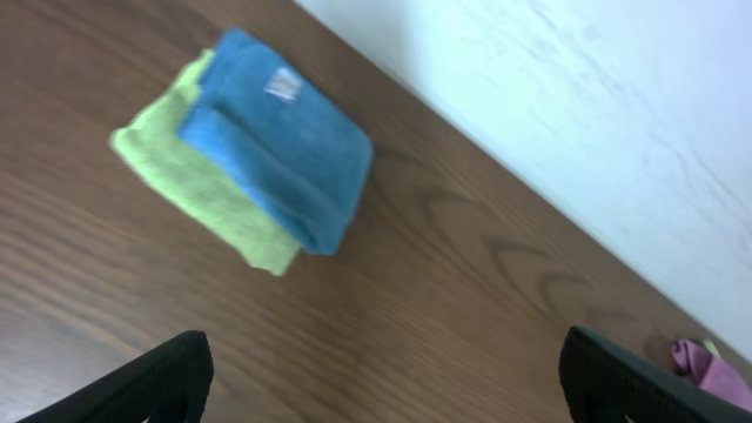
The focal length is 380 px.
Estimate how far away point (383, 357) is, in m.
0.38
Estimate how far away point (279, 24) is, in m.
0.38
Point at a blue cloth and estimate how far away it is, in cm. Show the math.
Pixel: (264, 125)
Opposite edges: (204, 73), (355, 209)
Span in the image = sqrt((355 - 204)^2 + (209 - 73)^2) = 203 px
True span: about 15.5 cm
Depth = focal length * true span / span in the image = 380 * 15.5 / 203 = 29.0 cm
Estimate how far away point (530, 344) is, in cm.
46.6
